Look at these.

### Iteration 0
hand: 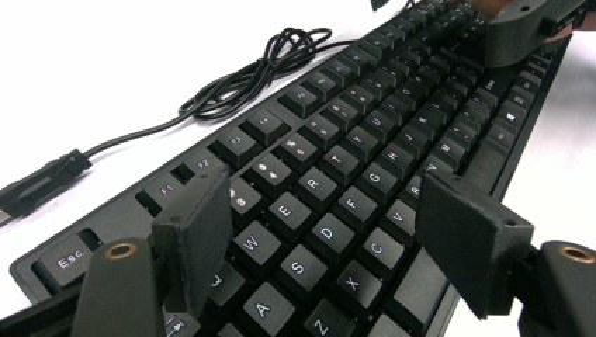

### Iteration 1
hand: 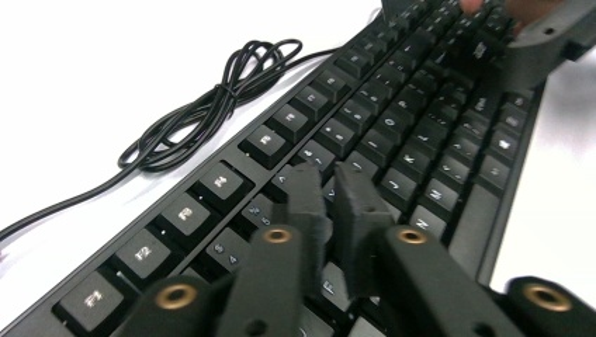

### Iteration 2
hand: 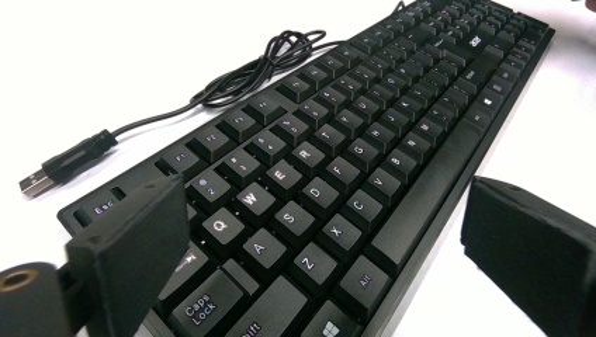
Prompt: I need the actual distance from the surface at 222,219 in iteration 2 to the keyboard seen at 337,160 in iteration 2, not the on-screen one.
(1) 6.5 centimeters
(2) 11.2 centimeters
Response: (1) 6.5 centimeters

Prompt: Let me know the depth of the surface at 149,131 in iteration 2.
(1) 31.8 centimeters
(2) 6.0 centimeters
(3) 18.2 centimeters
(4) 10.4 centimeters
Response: (3) 18.2 centimeters

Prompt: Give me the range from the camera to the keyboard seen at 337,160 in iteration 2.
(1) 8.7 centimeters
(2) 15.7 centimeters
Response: (2) 15.7 centimeters

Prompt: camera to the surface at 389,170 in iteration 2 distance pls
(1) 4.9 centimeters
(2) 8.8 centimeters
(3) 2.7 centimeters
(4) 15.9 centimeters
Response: (4) 15.9 centimeters

